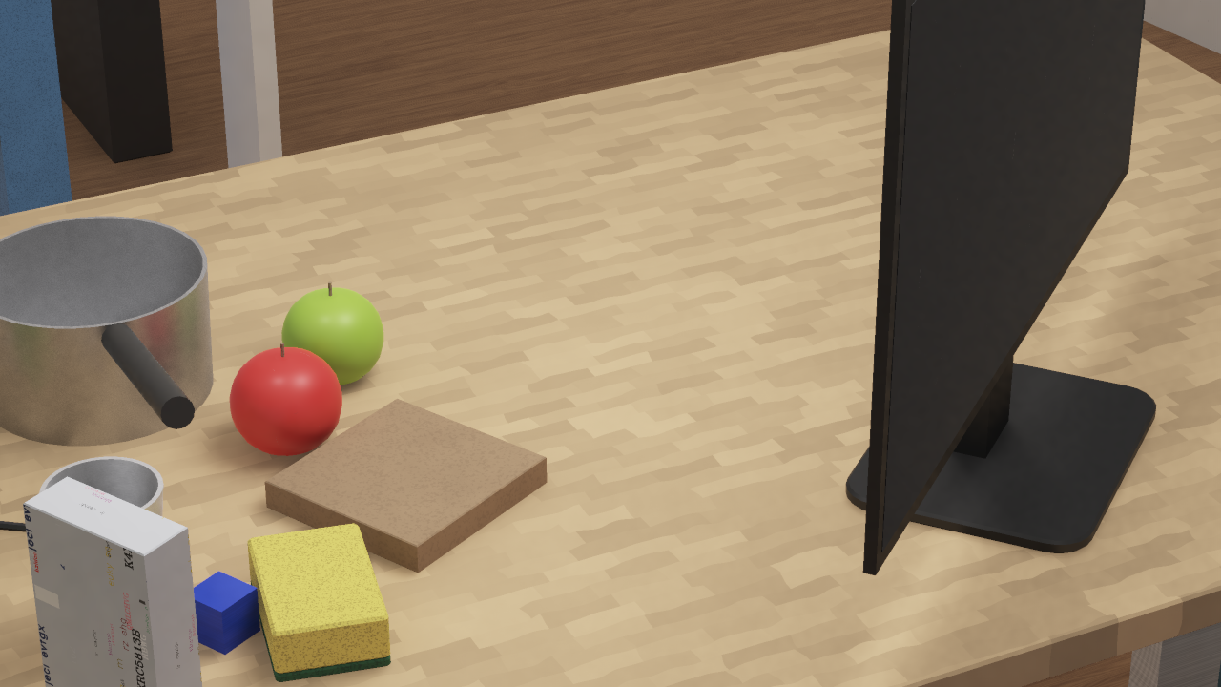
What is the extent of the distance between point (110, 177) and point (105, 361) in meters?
2.624

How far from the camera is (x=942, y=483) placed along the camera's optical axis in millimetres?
1884

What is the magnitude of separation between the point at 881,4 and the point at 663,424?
3.241 m

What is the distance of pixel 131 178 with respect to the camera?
448.1cm

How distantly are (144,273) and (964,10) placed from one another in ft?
2.406

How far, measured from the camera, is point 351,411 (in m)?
1.987

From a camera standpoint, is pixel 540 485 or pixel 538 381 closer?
pixel 540 485

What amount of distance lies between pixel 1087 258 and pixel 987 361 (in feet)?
1.327

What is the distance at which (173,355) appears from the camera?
194.6 cm

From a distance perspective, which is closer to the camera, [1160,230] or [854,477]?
[854,477]

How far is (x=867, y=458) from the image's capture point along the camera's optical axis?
191.1 cm

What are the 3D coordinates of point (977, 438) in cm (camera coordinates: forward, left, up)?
(190.6, -25.0, -6.5)

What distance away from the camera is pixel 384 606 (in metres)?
1.714

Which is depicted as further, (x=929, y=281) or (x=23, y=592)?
(x=23, y=592)

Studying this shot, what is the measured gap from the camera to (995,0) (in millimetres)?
1648

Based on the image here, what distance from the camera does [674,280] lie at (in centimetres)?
215.9

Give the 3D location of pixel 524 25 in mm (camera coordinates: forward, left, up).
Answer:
(5026, 155, 572)

